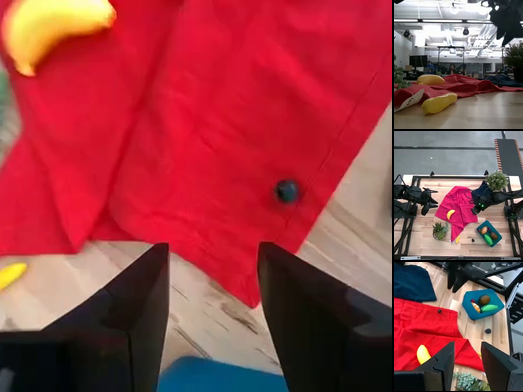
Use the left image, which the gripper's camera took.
The side offset from the fingertips to the dark bead at (287, 192) works out to 53 mm right.
The approach-axis offset between the TCP and the dark bead at (287, 192) is 109 mm.
